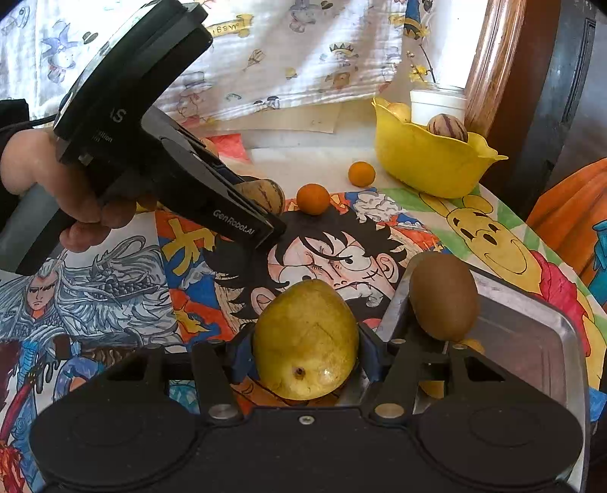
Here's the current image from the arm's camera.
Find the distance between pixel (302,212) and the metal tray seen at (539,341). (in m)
Approximately 0.264 m
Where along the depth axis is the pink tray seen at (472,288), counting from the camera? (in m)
Pink tray not found
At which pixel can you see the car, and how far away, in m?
Car not found
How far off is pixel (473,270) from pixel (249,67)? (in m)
Approximately 0.333 m
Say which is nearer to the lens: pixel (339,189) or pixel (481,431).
Pixel (481,431)
